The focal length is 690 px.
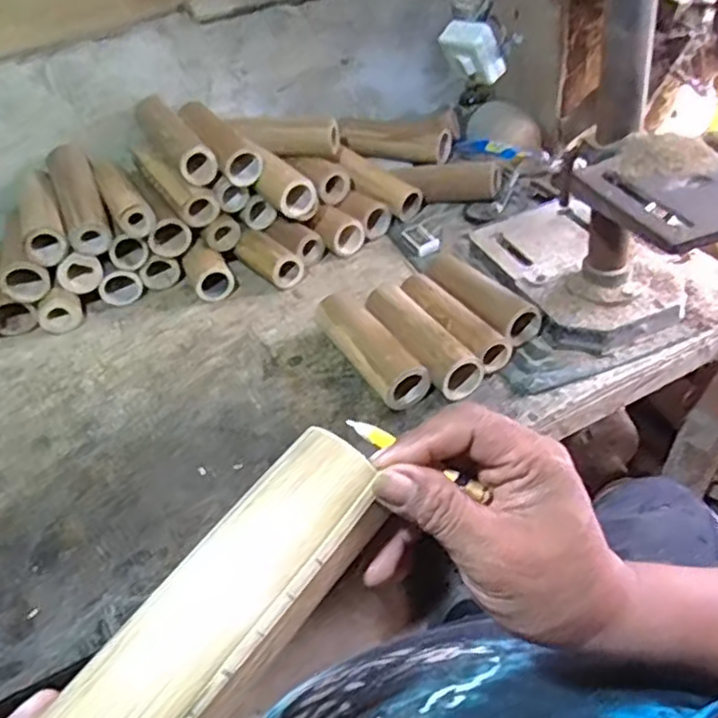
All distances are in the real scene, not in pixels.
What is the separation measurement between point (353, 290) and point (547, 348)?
303 millimetres

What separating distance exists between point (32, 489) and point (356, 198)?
0.620 meters

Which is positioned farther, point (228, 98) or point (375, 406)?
point (228, 98)

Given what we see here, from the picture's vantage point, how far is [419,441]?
0.923 feet

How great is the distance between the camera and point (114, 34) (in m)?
0.997

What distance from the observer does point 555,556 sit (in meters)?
0.275

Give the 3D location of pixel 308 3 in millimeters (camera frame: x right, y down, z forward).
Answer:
(-74, -531, 1051)

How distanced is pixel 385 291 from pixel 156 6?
1.753 ft

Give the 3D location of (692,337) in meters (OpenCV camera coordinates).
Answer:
(0.393, -0.025, 0.793)

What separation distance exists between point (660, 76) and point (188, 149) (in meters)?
0.619

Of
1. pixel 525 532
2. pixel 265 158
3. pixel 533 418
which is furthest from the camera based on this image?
pixel 265 158

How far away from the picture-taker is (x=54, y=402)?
2.780 ft

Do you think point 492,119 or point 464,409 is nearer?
point 464,409

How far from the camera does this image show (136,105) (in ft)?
3.405

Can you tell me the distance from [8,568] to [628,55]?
77.4 cm

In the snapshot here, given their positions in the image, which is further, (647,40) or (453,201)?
(453,201)

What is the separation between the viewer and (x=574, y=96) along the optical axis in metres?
1.078

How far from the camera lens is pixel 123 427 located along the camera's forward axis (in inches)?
31.65

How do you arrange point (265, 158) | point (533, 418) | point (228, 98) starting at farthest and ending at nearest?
point (228, 98) → point (265, 158) → point (533, 418)

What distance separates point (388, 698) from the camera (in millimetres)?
355

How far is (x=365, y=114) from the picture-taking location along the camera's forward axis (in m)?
1.190

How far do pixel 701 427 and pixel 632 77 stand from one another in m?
0.518

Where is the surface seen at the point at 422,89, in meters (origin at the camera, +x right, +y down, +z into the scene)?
(0.110, -0.466, 1.203)
